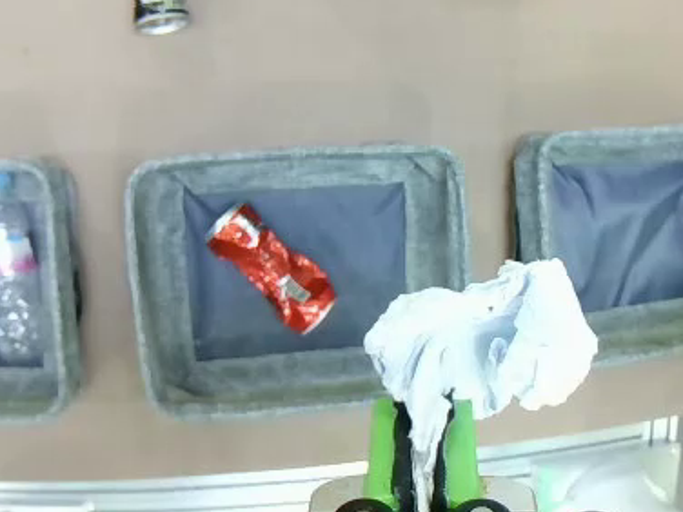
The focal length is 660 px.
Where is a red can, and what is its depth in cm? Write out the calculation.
Position in the image: (298, 289)
Opposite edges: (222, 215), (323, 316)
Size in the image = sqrt((323 - 222)^2 + (316 - 215)^2) = 143 px
Real size ≈ 12.5 cm
Depth = focal length * real size / size in the image = 660 * 12.5 / 143 = 57.7 cm
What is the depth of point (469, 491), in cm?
11.7
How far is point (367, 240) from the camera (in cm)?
62.4
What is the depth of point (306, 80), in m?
0.599
